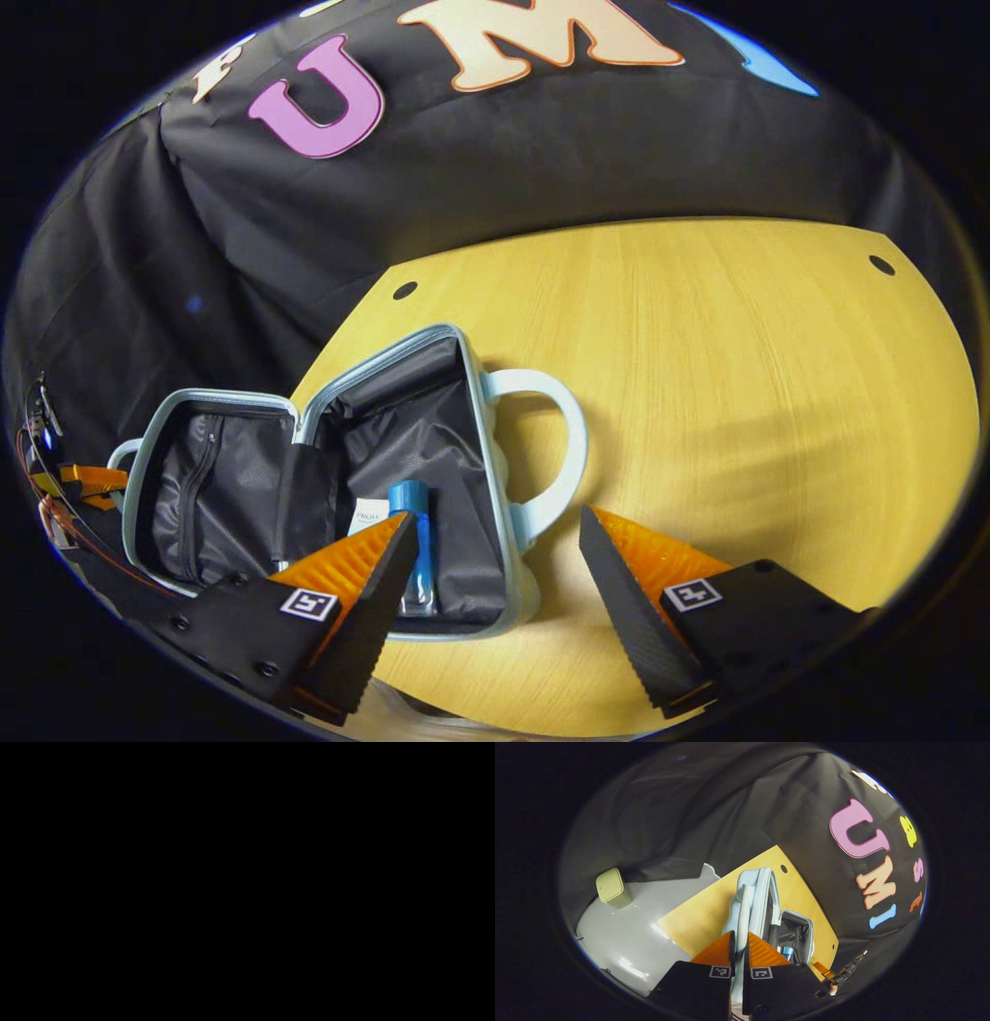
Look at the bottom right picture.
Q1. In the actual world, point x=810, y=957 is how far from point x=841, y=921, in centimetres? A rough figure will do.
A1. Close to 57 cm.

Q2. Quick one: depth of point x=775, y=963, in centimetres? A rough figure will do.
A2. Roughly 8 cm from the viewpoint.

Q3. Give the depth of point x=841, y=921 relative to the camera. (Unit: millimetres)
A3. About 694 mm from the camera.

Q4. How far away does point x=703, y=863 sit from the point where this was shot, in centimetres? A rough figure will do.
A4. Roughly 106 cm.

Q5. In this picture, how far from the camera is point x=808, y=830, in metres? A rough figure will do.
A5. It's about 0.57 m away.

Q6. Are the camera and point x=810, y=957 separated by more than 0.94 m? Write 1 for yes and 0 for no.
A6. 0

